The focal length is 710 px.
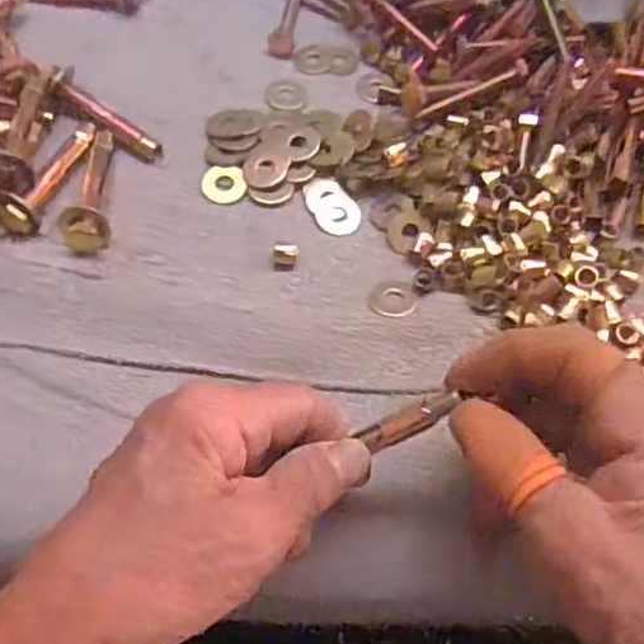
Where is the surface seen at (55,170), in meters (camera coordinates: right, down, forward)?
(-0.118, -0.067, 0.325)

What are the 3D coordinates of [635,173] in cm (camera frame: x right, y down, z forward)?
(15.2, -7.2, 34.5)

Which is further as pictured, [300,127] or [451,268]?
[300,127]

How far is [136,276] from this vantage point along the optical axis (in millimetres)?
305

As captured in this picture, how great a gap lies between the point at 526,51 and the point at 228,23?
0.520 ft

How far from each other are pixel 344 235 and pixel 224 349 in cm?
8.2

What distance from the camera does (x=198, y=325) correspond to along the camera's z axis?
0.961ft

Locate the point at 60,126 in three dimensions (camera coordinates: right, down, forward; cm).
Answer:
(-12.0, -8.9, 33.8)

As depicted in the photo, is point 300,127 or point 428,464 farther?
point 300,127

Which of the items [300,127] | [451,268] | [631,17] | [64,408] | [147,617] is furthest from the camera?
[631,17]

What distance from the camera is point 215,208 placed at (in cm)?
33.2

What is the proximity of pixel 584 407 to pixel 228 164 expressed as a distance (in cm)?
20.8

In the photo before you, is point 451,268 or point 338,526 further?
point 451,268

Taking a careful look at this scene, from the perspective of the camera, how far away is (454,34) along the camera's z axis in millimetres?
378

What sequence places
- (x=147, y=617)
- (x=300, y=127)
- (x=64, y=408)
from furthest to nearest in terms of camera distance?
(x=300, y=127)
(x=64, y=408)
(x=147, y=617)

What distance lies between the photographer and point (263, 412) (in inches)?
8.61

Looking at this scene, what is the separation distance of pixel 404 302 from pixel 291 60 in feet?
0.522

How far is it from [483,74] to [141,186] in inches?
7.08

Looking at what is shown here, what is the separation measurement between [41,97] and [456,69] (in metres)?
0.203

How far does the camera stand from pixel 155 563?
0.184m

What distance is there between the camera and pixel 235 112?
36.2cm

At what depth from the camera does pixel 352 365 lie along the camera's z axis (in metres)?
0.289

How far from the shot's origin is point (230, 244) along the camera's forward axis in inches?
12.75
